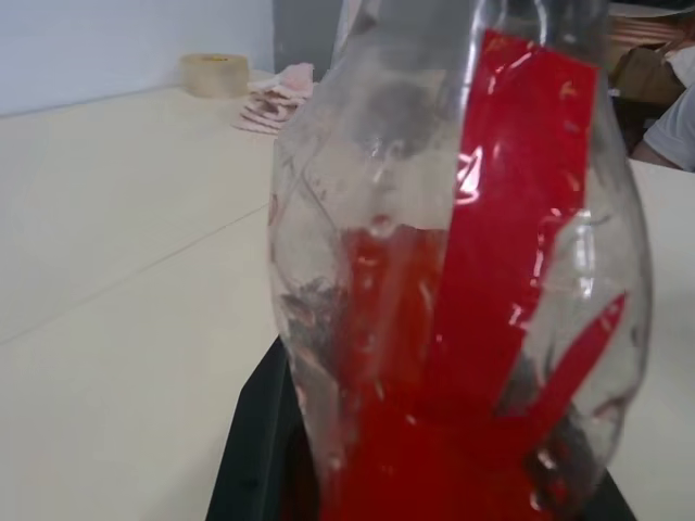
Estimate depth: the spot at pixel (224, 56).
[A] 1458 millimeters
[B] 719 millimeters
B
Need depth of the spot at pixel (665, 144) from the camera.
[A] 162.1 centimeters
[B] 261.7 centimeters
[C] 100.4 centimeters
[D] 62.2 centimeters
C
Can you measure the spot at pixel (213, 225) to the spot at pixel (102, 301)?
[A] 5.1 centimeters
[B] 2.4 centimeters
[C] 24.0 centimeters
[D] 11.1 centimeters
D
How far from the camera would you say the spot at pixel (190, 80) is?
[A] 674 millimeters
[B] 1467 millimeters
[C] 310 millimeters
A
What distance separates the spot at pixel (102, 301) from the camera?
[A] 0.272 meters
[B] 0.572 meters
A
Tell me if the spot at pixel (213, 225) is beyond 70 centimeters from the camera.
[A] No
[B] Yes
A
